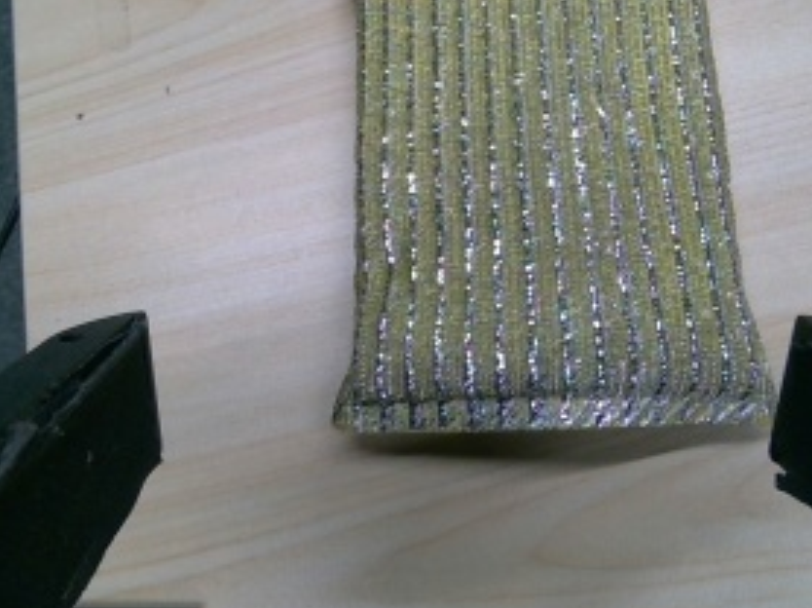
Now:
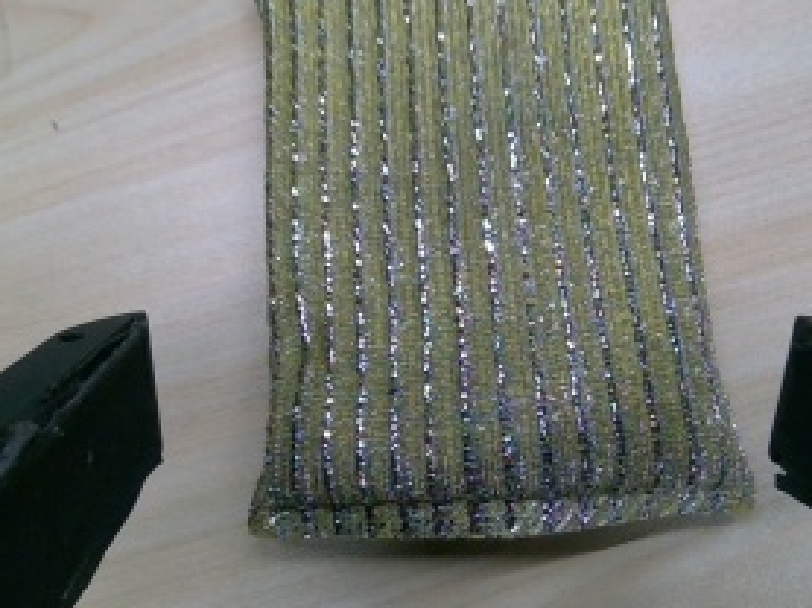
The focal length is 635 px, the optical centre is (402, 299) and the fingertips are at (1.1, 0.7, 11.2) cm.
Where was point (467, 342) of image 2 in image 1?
[532, 260]
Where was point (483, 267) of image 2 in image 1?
[546, 201]
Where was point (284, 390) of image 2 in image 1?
[372, 301]
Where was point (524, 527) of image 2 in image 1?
[577, 421]
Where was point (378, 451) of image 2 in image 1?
[453, 351]
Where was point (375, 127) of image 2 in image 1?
[455, 87]
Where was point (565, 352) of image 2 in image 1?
[616, 271]
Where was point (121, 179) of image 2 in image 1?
[224, 135]
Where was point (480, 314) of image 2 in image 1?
[544, 238]
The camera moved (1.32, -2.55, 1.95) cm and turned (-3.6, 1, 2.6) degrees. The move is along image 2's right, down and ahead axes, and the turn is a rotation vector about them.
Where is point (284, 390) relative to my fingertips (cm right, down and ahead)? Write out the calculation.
In image 1: (372, 301)
Lens distortion: small
Corrected for the turn = (372, 301) rotated by (3.6, -1, -2.6) degrees = (360, 263)
Disparity in y = 263 - 390 = -127 px
Pixels from centre = 263 - 299 = -36 px
Depth = (focal length * move down - pixels from centre * move ahead) / disparity = (635 * (-2.55) - (-36) * 1.95) / (-127) = (-1619.25 - (-70.2)) / (-127) = -1549.05 / (-127) = 12.2 cm
Right of the camera = (x - centre x) * depth / focal length = (284 - 402) * 12.2 / 635 = -2.3 cm
Down from the camera = (y - centre y) * depth / focal length = (390 - 299) * 12.2 / 635 = 1.7 cm
Offset = (right, down, depth) - fingertips = (-2.3, 1.7, 12.2) - (1.1, 0.7, 11.2) = (-3.4, 1.0, 1.0) cm
Between the fingers? maybe
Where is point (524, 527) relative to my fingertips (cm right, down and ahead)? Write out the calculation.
In image 1: (577, 421)
Lens distortion: small
Corrected for the turn = (577, 421) rotated by (3.6, -1, -2.6) degrees = (568, 372)
Disparity in y = 372 - 527 = -155 px
Pixels from centre = 372 - 299 = 73 px
Depth = (focal length * move down - pixels from centre * move ahead) / disparity = (635 * (-2.55) - 73 * 1.95) / (-155) = (-1619.25 - 142.35) / (-155) = -1761.6 / (-155) = 11.4 cm
Right of the camera = (x - centre x) * depth / focal length = (524 - 402) * 11.4 / 635 = 2.2 cm
Down from the camera = (y - centre y) * depth / focal length = (527 - 299) * 11.4 / 635 = 4.1 cm
Offset = (right, down, depth) - fingertips = (2.2, 4.1, 11.4) - (1.1, 0.7, 11.2) = (1.1, 3.4, 0.2) cm
Between the fingers? no
